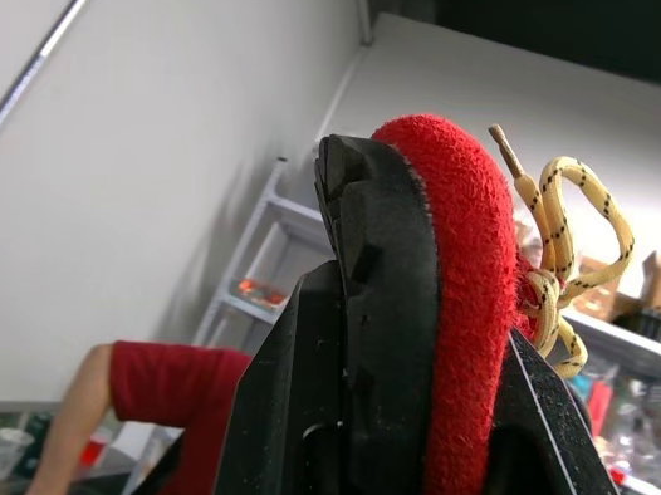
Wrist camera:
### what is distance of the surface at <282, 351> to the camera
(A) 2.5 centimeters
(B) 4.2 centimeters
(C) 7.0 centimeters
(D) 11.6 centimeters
C

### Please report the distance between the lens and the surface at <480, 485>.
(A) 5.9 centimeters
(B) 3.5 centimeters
A

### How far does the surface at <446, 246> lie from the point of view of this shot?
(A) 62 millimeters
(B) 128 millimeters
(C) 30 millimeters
A

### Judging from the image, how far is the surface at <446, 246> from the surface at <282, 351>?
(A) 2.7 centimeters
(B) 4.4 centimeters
A

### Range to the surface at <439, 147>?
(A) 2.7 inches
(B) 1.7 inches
A

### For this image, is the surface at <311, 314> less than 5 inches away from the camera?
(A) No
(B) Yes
B

